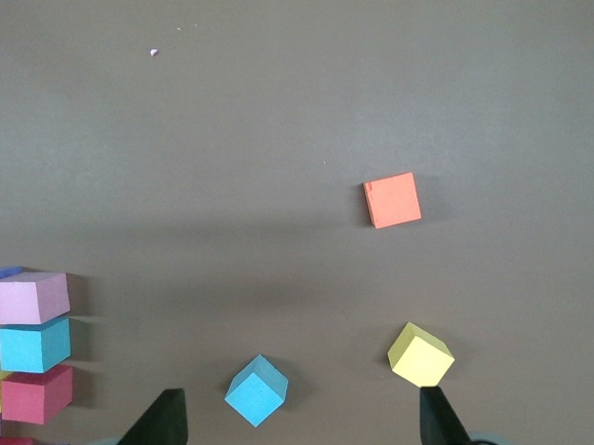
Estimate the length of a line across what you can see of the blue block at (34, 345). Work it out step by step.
Actual span ≈ 6.6 cm
Opposite edges: (33, 325), (36, 372)
Apparent span = sqrt((36 - 33)^2 + (372 - 325)^2) = 47 px
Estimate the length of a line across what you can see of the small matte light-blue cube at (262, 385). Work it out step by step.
Actual span ≈ 7.8 cm
Opposite edges: (236, 412), (277, 371)
Apparent span = sqrt((277 - 236)^2 + (412 - 371)^2) = 58 px
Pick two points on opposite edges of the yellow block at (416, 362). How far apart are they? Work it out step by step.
Actual span ≈ 6.9 cm
Opposite edges: (406, 378), (433, 337)
Apparent span = sqrt((433 - 406)^2 + (378 - 337)^2) = 49 px
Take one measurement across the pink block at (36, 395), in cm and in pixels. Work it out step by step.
Actual span ≈ 6.8 cm
Opposite edges: (36, 373), (38, 422)
Apparent span = sqrt((38 - 36)^2 + (422 - 373)^2) = 49 px
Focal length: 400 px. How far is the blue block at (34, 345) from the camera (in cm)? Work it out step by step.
Depth = focal length * actual span / apparent span = 400 * 6.6 / 47 = 56.2 cm
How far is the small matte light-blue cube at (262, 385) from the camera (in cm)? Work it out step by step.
Depth = focal length * actual span / apparent span = 400 * 7.8 / 58 = 53.8 cm
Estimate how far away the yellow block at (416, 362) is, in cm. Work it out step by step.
Depth = focal length * actual span / apparent span = 400 * 6.9 / 49 = 56.3 cm
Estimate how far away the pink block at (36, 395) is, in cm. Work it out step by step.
Depth = focal length * actual span / apparent span = 400 * 6.8 / 49 = 55.5 cm
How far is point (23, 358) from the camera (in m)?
0.541
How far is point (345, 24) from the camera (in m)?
0.523
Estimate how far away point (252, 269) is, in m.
0.577
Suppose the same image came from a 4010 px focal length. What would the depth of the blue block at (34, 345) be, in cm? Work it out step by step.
Depth = focal length * actual span / apparent span = 4010 * 6.6 / 47 = 563.1 cm
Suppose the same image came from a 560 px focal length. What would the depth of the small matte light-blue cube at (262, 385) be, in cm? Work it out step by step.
Depth = focal length * actual span / apparent span = 560 * 7.8 / 58 = 75.3 cm
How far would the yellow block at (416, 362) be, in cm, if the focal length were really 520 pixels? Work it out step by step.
Depth = focal length * actual span / apparent span = 520 * 6.9 / 49 = 73.2 cm
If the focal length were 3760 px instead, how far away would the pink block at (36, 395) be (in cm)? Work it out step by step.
Depth = focal length * actual span / apparent span = 3760 * 6.8 / 49 = 521.8 cm
